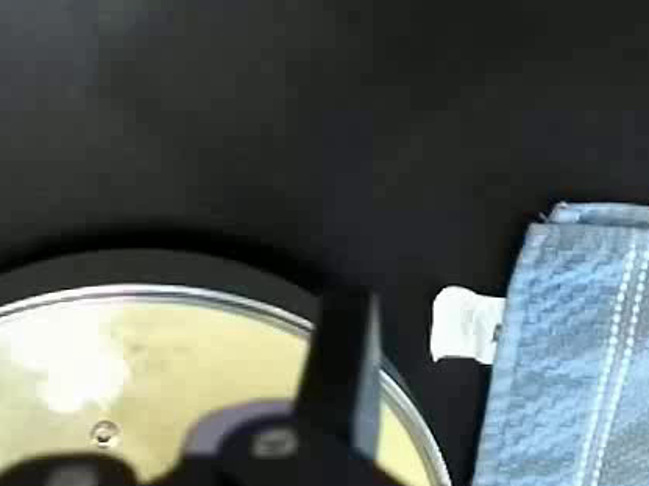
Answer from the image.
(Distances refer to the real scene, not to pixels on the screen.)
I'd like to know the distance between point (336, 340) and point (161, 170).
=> 36.0 cm.
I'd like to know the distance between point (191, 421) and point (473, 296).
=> 13.9 cm.
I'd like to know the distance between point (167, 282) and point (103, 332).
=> 6.8 cm.
